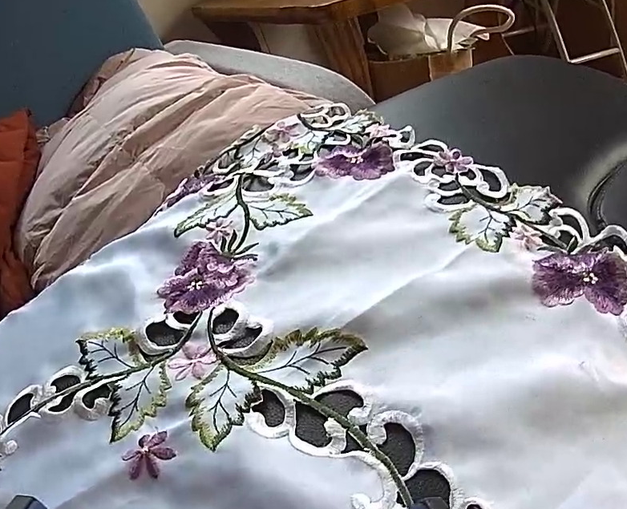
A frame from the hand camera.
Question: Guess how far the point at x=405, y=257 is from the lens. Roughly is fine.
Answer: The camera is 11 inches from the point at x=405, y=257.

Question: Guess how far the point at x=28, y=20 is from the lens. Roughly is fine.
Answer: The camera is 26 inches from the point at x=28, y=20.

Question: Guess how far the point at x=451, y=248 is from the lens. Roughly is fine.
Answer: The camera is 11 inches from the point at x=451, y=248.

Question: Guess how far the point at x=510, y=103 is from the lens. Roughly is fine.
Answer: The camera is 16 inches from the point at x=510, y=103.

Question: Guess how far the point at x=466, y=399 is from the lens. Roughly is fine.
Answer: The camera is 8 inches from the point at x=466, y=399.

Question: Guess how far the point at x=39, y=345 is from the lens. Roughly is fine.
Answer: The camera is 12 inches from the point at x=39, y=345.

